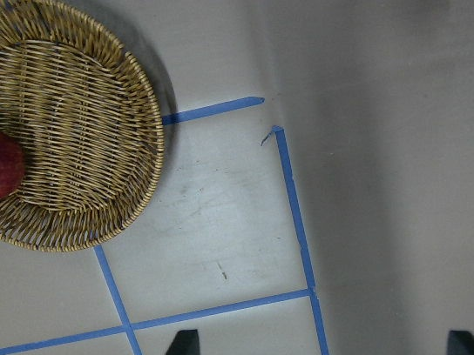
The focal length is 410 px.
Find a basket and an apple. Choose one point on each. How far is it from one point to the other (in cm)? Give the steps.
Basket: pixel (80, 110), depth ≈ 42.4 cm
Apple: pixel (12, 167), depth ≈ 40.0 cm
Offset across the image ≈ 8.3 cm
Depth offset = 42.4 - 40.0 = 2.4 cm
Total distance = √(offset across the image² + depth offset²) = √(8.3² + 2.4²) = 8.6 cm
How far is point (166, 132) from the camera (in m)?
0.440
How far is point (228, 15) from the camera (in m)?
0.404
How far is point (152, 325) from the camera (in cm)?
51.8
